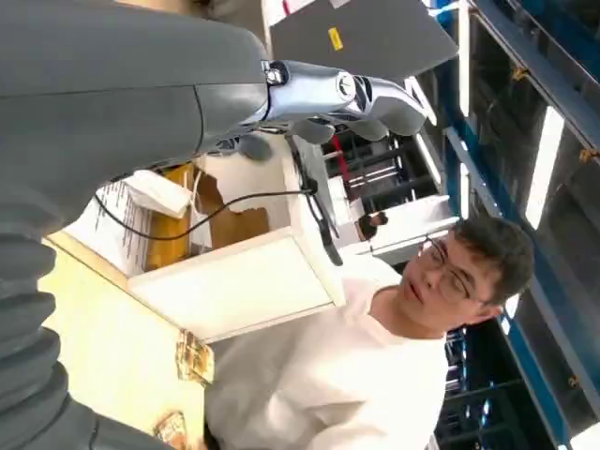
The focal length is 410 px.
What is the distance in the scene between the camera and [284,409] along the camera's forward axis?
694 mm

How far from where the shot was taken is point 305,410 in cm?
69.2

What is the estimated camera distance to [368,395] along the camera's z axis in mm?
670

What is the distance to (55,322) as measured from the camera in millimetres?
418

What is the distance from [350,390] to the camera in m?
0.674

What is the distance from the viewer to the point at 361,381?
678mm

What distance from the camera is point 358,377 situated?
26.79 inches
